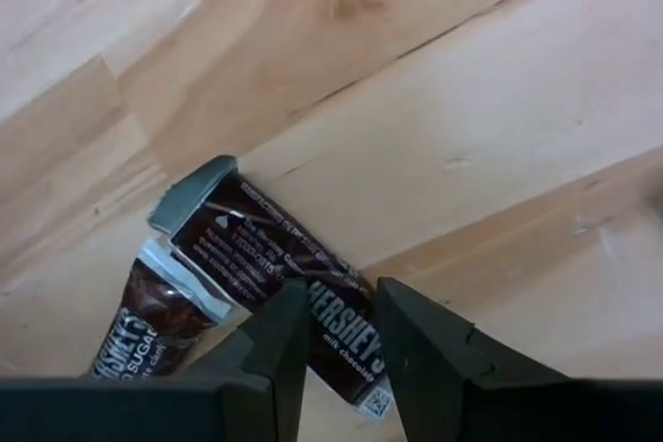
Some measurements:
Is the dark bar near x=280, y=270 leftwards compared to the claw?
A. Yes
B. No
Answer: A
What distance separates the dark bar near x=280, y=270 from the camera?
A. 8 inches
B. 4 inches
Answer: B
